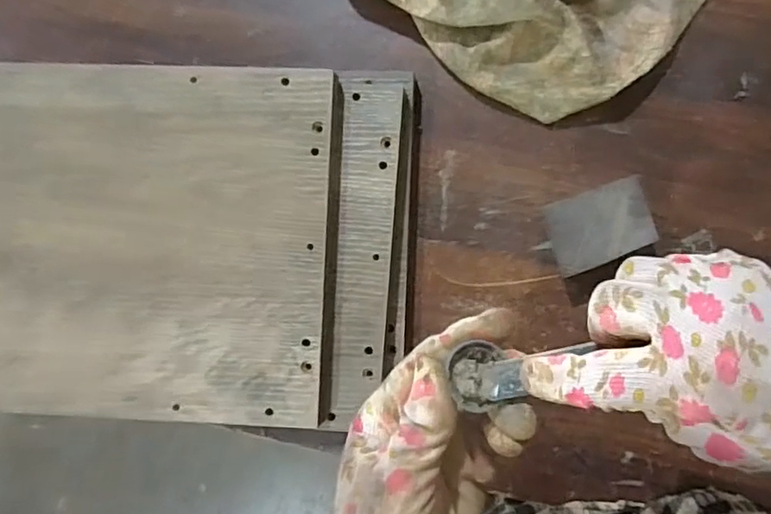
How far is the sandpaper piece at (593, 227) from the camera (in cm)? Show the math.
Endpoints: (549, 245), (649, 209)
Actual size ≈ 7.4 cm
Apparent size = √((649 − 549)² + (245 − 209)²) = 106 px
Focal length ≈ 580 px
Distance = focal length × actual size / apparent size = 580 × 7.4 / 106 = 40.5 cm
